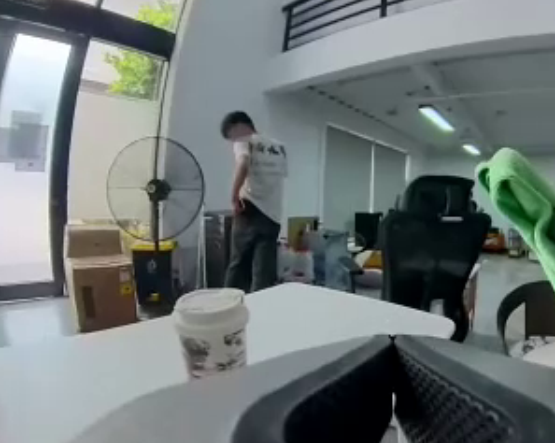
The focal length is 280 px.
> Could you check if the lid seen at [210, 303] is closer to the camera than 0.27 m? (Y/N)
N
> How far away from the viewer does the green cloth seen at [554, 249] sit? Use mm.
118 mm
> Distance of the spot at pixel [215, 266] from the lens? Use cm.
280 cm
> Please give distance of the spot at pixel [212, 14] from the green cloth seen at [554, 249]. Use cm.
388 cm
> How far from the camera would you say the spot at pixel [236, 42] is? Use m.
3.23 m
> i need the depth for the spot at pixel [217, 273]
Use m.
2.79 m
